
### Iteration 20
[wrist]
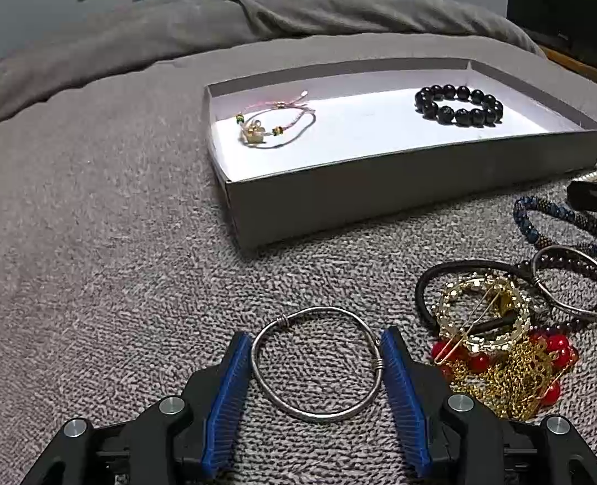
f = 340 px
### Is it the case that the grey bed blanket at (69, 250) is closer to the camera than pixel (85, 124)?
Yes


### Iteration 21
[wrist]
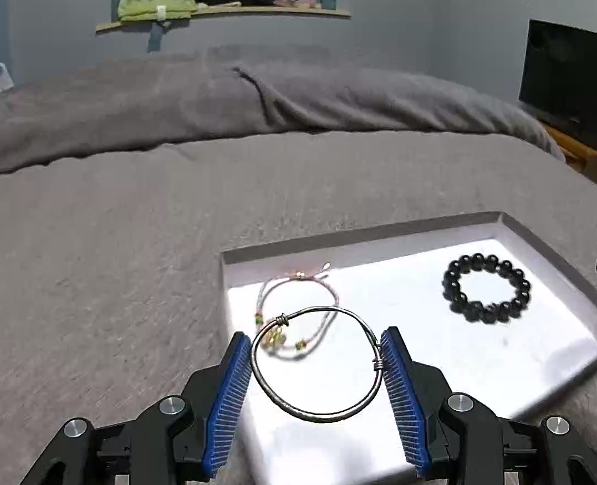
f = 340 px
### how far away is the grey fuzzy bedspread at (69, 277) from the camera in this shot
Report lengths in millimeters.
About 284 mm

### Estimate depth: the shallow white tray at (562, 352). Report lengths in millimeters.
About 202 mm

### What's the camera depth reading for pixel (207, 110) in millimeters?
About 596 mm

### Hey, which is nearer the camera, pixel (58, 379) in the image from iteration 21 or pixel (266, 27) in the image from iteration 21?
Pixel (58, 379) in the image from iteration 21


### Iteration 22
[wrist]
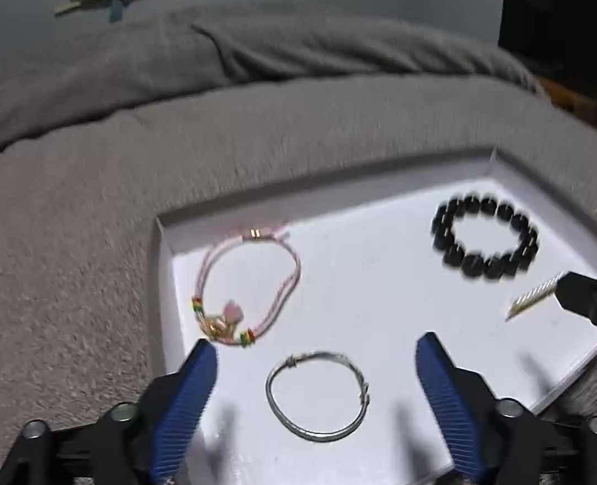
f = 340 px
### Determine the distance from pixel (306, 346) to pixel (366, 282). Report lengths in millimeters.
About 56 mm

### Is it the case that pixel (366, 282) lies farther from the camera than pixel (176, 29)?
No


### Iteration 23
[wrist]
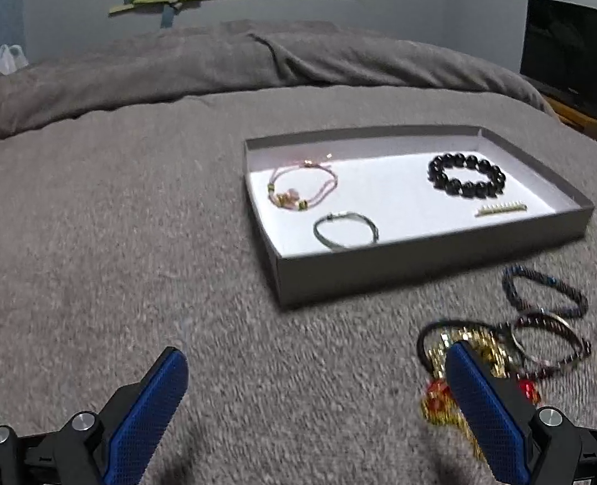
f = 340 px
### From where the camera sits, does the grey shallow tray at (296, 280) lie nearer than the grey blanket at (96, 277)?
Yes

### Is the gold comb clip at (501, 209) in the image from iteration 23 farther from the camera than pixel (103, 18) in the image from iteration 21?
No

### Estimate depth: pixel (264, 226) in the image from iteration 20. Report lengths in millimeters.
About 149 mm

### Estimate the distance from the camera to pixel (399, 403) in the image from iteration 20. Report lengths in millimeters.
About 86 mm

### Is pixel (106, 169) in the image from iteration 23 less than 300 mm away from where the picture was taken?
No

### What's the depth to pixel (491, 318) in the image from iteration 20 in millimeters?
About 116 mm

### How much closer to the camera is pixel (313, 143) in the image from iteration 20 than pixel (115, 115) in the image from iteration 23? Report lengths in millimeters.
341 mm

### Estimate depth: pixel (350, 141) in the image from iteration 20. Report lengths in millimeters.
About 236 mm

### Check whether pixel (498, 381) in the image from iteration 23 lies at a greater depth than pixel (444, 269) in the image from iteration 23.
No

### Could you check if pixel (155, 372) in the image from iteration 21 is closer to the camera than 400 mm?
Yes

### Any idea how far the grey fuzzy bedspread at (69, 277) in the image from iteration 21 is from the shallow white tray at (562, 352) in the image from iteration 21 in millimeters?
About 450 mm

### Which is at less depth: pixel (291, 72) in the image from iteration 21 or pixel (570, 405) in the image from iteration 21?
Pixel (570, 405) in the image from iteration 21

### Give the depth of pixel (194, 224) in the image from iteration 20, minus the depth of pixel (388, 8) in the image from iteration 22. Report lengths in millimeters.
-1752 mm

